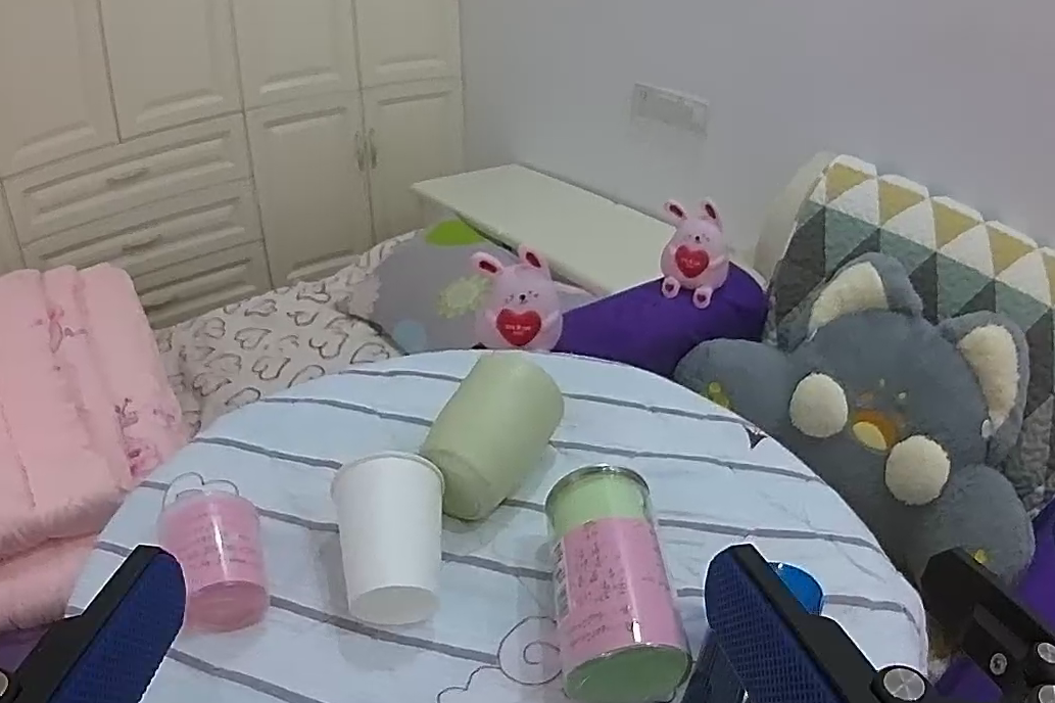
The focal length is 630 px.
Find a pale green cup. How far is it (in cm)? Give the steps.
Pixel: (491, 431)
Opposite edges: (445, 404), (532, 468)
Span in the image = sqrt((532 - 445)^2 + (468 - 404)^2) = 108 px
Real span: about 7.4 cm
Depth = focal length * real span / span in the image = 630 * 7.4 / 108 = 43.2 cm
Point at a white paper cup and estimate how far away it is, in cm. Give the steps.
Pixel: (389, 497)
Opposite edges: (387, 452), (387, 625)
Span in the image = 625 - 452 = 173 px
Real span: about 10.4 cm
Depth = focal length * real span / span in the image = 630 * 10.4 / 173 = 37.9 cm
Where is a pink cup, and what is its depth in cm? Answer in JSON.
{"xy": [212, 528], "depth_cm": 35.0}
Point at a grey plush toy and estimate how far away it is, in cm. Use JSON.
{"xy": [900, 409], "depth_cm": 68.6}
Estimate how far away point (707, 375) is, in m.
0.880
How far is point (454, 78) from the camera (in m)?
2.066
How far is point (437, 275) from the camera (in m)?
1.367
